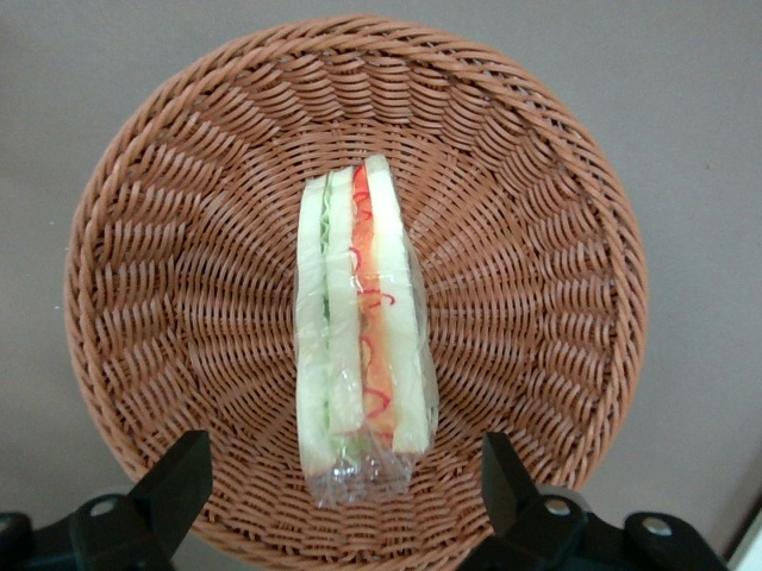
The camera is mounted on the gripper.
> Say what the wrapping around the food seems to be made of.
Clear, thin plastic
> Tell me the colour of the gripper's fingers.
The gripper's fingers are black.
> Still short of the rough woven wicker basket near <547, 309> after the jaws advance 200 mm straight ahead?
no
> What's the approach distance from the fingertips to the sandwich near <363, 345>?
Estimated 16 mm.
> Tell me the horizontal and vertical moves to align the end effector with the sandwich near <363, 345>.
The offset is 5 mm right and 30 mm up.
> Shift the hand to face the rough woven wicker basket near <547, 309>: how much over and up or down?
107 mm right and 24 mm up.
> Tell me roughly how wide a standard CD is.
A standard CD is about 12 centimetres across.
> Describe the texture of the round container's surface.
A woven texture
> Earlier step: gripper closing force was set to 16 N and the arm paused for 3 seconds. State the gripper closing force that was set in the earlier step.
16 N
